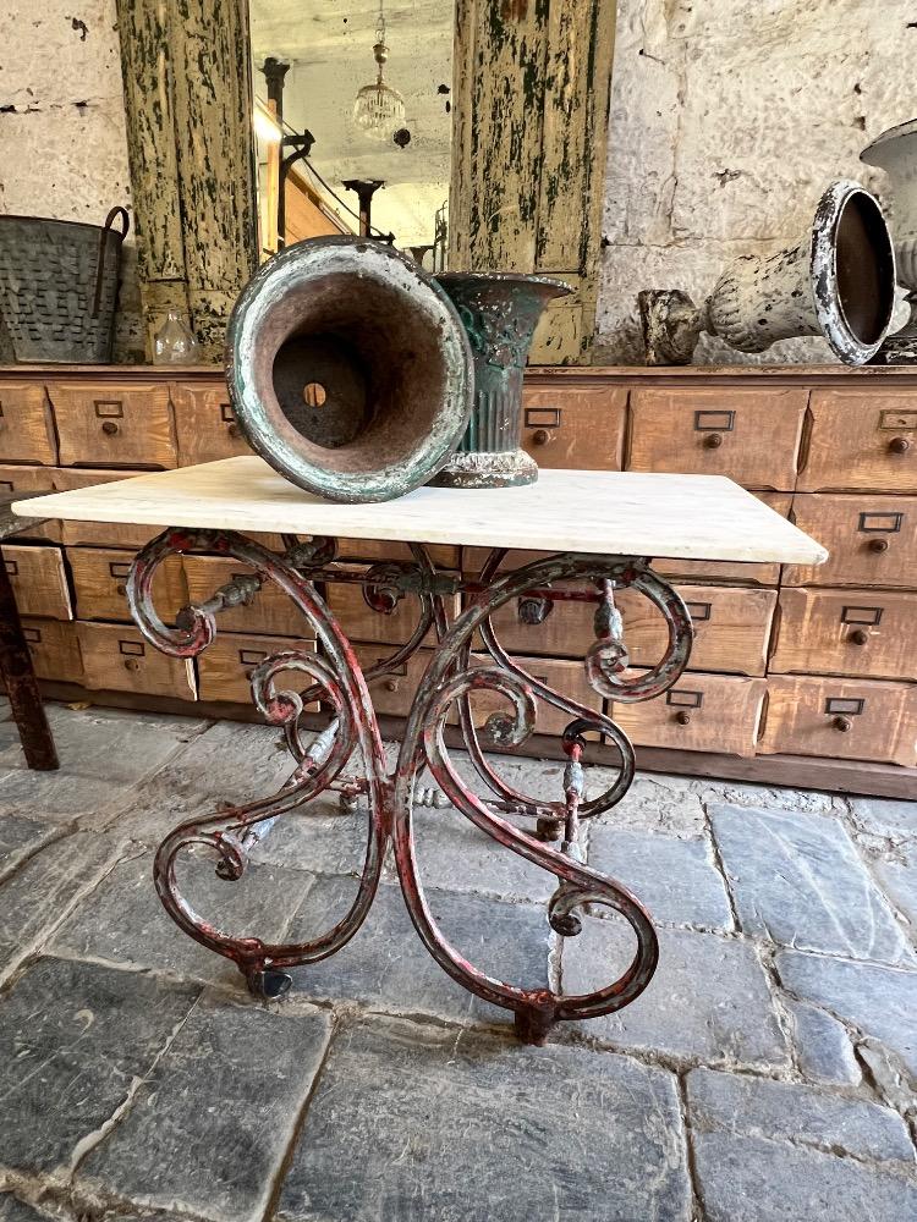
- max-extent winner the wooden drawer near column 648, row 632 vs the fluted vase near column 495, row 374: The wooden drawer.
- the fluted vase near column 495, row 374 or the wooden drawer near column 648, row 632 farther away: The wooden drawer.
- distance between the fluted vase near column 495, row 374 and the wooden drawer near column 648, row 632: 68.1 cm.
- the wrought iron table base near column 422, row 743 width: 56.2 cm.
